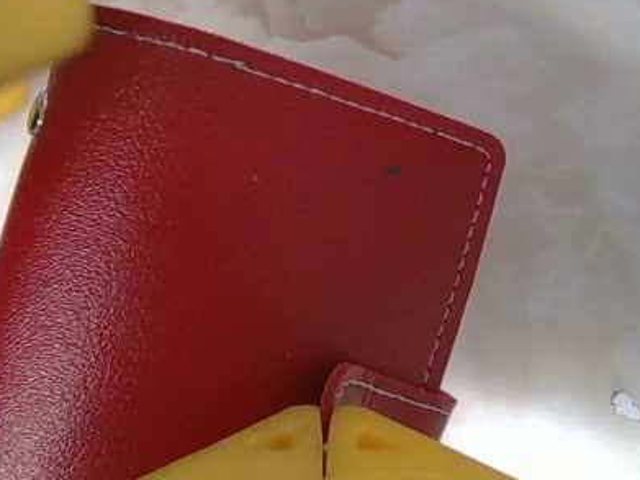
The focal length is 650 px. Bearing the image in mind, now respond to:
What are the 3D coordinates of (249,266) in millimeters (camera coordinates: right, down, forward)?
(-10, 4, 90)

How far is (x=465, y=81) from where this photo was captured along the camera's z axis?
0.540 feet

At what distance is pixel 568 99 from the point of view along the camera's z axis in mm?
161

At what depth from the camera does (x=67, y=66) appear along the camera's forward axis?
0.08 metres

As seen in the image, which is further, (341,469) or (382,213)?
(382,213)

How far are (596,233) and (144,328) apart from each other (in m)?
0.12

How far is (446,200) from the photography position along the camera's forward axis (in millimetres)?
97

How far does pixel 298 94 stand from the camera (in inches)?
3.48

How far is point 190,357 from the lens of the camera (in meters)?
0.09

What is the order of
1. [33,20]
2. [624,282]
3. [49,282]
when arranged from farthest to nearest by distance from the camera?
1. [624,282]
2. [49,282]
3. [33,20]

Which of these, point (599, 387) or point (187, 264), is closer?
point (187, 264)

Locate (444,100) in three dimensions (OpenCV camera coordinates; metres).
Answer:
(0.032, -0.036, 0.165)

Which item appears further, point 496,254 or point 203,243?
point 496,254

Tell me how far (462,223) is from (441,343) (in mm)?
19

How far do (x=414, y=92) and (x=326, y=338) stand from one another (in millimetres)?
92

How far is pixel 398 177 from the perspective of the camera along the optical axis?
0.310 feet

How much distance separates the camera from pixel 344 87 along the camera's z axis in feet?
0.30

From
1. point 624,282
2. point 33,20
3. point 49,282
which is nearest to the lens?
point 33,20

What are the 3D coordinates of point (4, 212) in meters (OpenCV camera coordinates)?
(-0.090, -0.008, 0.183)

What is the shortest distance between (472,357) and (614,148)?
0.209ft

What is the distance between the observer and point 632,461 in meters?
0.16

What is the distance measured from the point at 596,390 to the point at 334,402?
99mm

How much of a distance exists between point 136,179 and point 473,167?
0.163ft
